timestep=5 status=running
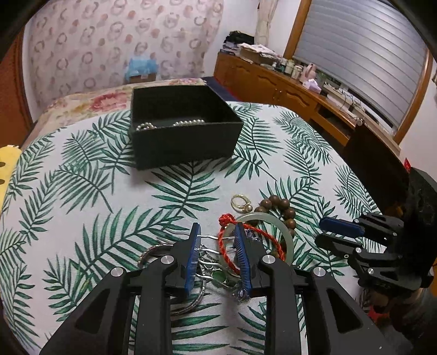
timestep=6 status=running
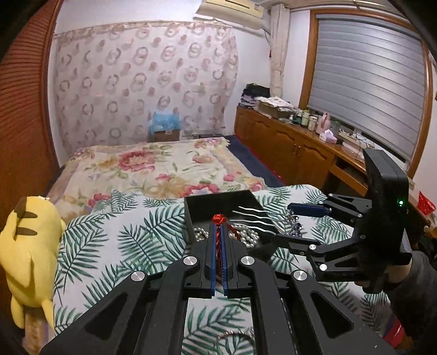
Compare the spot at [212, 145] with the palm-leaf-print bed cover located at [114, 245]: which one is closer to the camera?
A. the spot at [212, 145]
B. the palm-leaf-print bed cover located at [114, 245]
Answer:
B.
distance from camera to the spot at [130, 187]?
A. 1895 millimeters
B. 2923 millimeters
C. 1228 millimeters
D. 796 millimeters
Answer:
D.
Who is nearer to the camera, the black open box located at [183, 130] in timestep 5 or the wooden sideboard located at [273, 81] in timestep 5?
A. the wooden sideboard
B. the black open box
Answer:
B.
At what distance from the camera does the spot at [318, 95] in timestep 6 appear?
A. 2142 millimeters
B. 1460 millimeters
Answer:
B.
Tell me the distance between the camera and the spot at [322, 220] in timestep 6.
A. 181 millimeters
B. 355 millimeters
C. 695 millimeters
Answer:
B.
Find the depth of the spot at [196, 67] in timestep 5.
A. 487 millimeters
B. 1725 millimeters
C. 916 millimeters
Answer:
B.
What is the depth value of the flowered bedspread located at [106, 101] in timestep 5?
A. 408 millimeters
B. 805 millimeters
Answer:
B.
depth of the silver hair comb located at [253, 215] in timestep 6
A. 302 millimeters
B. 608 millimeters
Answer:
A.
